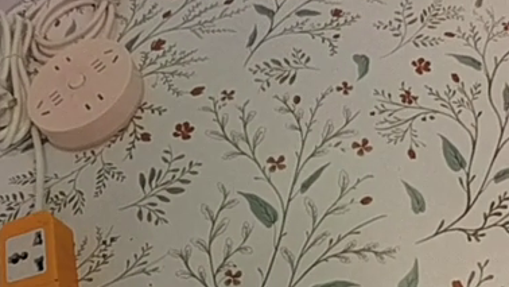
Estimate how far from the lens the pink round socket is. Tell me briefly.
About 35.4 cm.
need width of the pink round socket
Tell me briefly.
Around 9.4 cm, I'd say.
